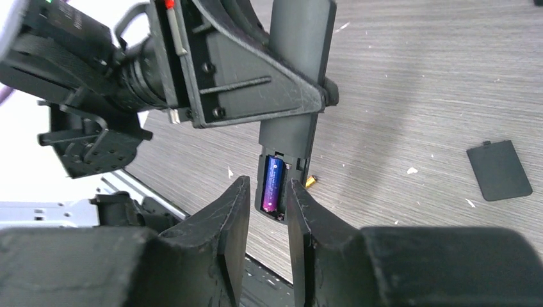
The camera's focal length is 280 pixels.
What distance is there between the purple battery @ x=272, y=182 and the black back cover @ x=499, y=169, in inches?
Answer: 9 in
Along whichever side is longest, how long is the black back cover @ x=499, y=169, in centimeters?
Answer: 6 cm
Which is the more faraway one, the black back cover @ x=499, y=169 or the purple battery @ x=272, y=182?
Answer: The black back cover
